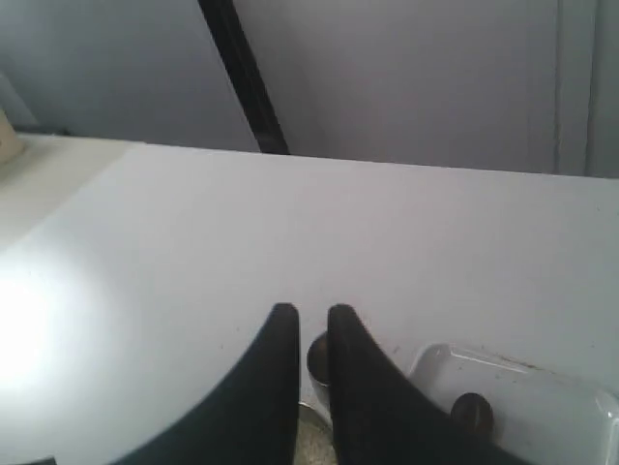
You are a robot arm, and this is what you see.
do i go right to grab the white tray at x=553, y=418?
Yes.
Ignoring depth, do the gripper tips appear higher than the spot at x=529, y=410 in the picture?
Yes.
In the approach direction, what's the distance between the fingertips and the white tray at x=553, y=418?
256 millimetres.
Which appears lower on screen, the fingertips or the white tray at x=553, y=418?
The white tray at x=553, y=418.
